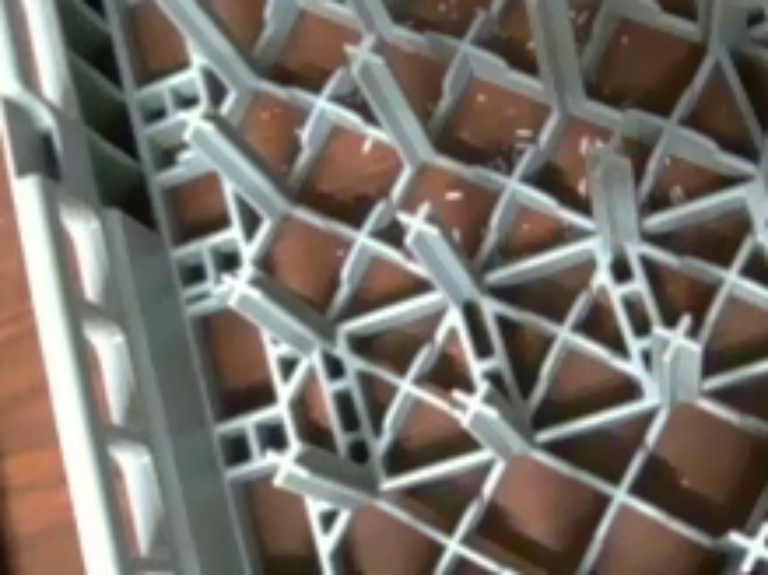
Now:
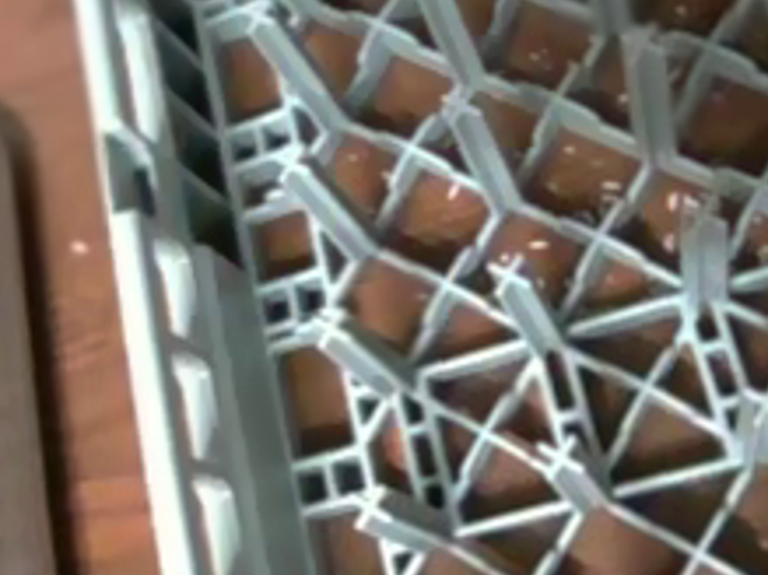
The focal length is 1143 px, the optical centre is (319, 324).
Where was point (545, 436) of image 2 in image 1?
[465, 385]
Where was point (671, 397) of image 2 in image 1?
[588, 341]
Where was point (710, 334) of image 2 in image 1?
[624, 276]
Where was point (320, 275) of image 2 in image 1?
[235, 235]
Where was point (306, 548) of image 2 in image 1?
[231, 510]
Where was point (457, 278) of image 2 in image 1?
[372, 232]
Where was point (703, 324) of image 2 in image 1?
[617, 266]
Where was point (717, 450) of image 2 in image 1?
[635, 391]
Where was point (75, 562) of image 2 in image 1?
[2, 539]
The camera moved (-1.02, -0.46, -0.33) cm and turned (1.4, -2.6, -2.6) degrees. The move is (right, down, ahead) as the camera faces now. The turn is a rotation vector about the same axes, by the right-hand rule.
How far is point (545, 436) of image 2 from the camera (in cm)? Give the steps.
In image 1: (465, 385)
Lens distortion: small
Without the rotation = (465, 385) rotated by (-1.4, 2.6, 2.6) degrees = (515, 421)
Disparity in x = 515 - 545 = -30 px
Pixels from centre = 515 - 319 = 196 px
Depth = (focal length · move right - pixels from centre · move ahead) / disparity = (1143 · (-1.02) - 196 · (-0.33)) / (-30) = (-1165.86 - (-64.68)) / (-30) = -1101.18 / (-30) = 36.7 cm
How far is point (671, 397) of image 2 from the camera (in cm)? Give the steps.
In image 1: (588, 341)
Lens distortion: small
Without the rotation = (588, 341) rotated by (-1.4, 2.6, 2.6) degrees = (642, 383)
Disparity in x = 642 - 671 = -29 px
Pixels from centre = 642 - 319 = 323 px
Depth = (focal length · move right - pixels from centre · move ahead) / disparity = (1143 · (-1.02) - 323 · (-0.33)) / (-29) = (-1165.86 - (-106.59)) / (-29) = -1059.27 / (-29) = 36.5 cm
